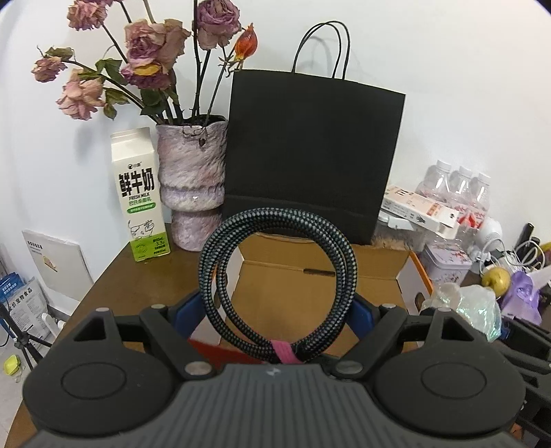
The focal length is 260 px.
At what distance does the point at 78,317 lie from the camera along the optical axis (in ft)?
0.971

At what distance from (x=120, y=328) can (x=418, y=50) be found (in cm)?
55.1

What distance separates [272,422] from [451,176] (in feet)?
1.877

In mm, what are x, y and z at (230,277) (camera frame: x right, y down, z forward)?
(-69, 74, 392)

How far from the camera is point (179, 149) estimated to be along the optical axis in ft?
1.165

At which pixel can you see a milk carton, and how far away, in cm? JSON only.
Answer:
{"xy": [139, 196], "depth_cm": 37.4}

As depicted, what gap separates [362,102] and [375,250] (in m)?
0.240

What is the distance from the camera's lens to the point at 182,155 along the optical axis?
0.360 metres

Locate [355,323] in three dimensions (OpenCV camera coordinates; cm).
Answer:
(4.0, 4.6, 11.7)

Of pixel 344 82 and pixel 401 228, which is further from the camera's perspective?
pixel 401 228

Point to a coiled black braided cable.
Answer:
(320, 227)

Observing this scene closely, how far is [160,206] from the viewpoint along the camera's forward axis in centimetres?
40.3

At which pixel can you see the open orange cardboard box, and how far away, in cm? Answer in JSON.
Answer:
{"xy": [303, 285], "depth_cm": 41.8}

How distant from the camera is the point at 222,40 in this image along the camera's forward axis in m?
0.239

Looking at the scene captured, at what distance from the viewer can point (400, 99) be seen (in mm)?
287

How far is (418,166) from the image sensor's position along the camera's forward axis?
449 millimetres

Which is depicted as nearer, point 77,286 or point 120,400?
point 120,400

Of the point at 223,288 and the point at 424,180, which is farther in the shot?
the point at 424,180

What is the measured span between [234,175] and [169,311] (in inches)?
12.16

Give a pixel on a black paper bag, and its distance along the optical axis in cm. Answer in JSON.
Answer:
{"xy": [310, 155], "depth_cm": 36.0}

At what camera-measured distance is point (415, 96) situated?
0.380 metres
